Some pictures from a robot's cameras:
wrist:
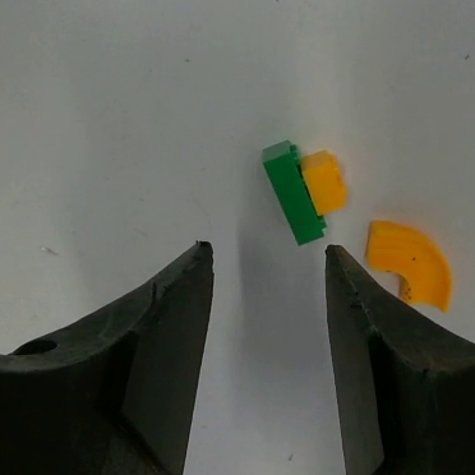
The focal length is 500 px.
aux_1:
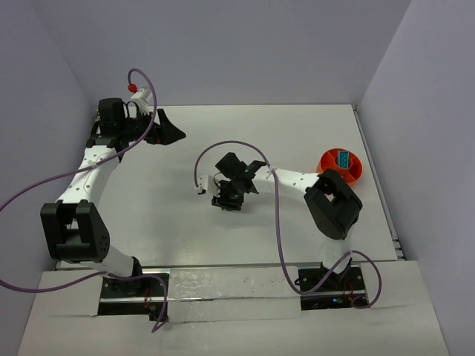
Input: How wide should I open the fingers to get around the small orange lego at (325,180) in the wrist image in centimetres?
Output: I'd say 1.3 centimetres.
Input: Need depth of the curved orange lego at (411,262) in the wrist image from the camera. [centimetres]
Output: Depth: 18.1 centimetres.
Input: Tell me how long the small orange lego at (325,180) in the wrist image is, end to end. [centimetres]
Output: I'd say 2.0 centimetres.
